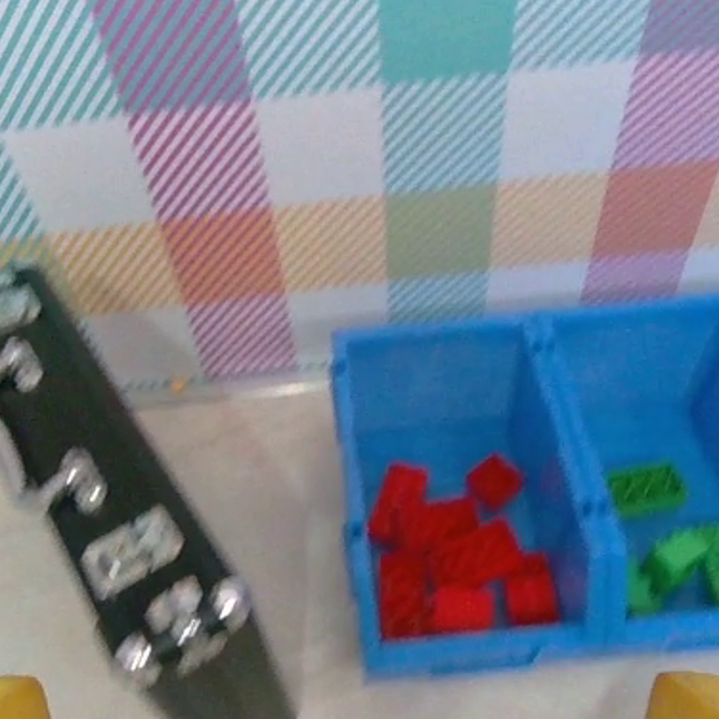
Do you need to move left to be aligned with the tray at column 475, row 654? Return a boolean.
False
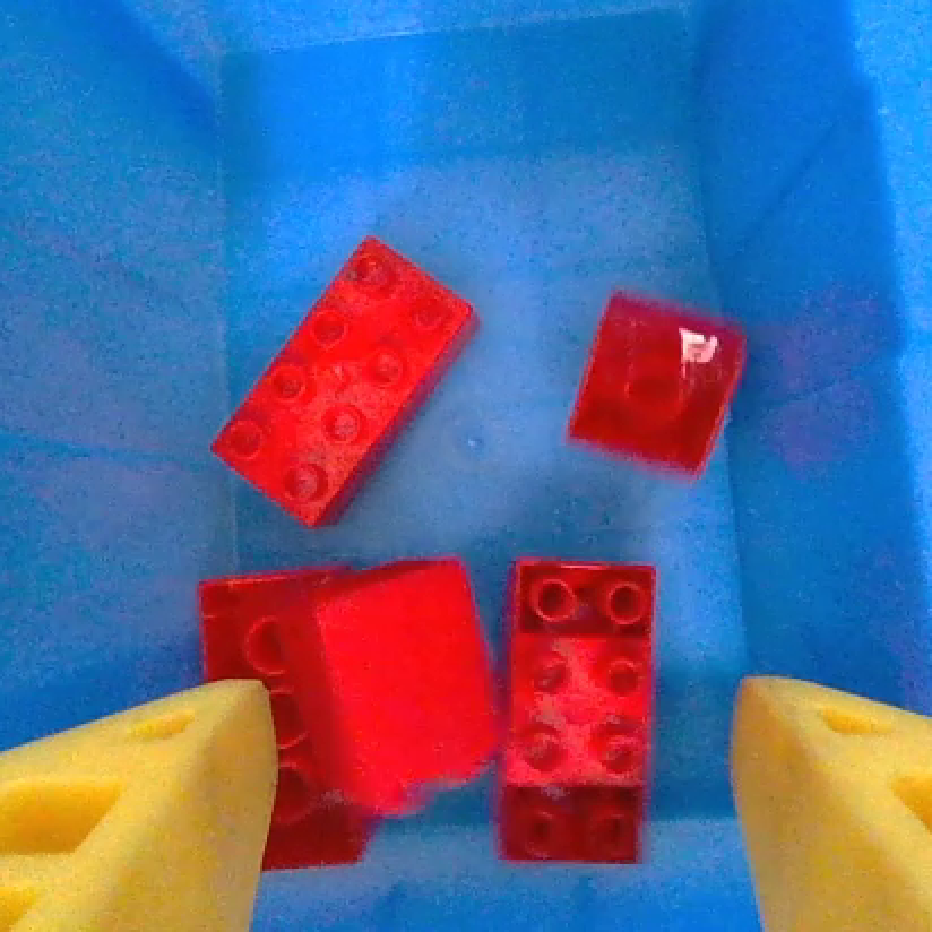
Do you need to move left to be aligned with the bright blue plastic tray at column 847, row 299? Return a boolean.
False
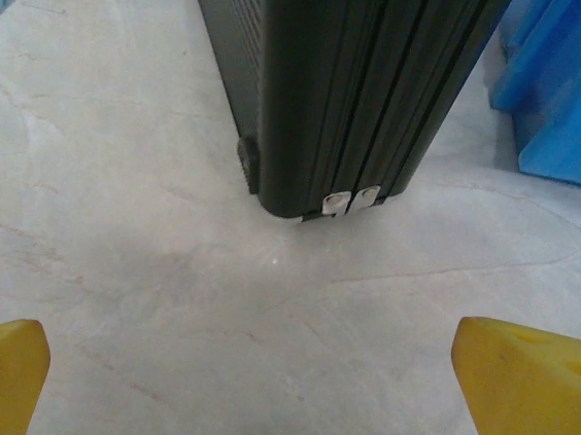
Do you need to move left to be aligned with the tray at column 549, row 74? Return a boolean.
False
